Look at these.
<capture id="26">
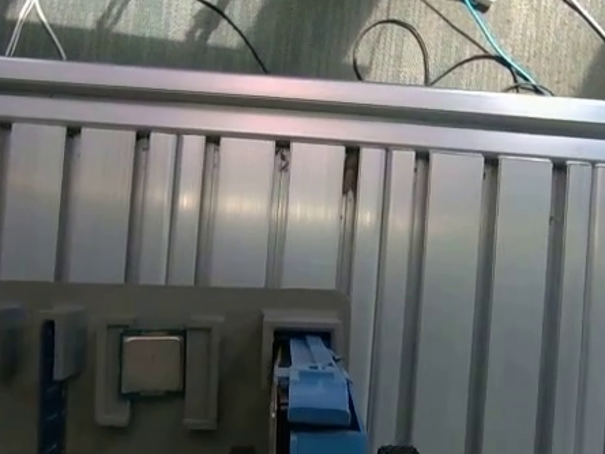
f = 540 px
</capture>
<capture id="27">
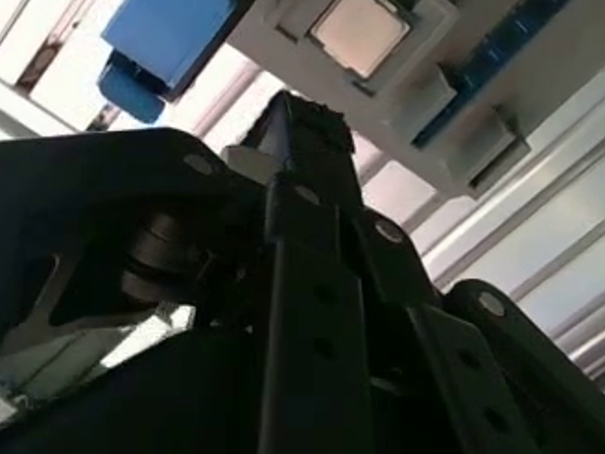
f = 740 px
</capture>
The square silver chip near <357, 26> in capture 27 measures 1.3 inches across.
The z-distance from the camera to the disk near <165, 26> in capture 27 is 6.6 inches.
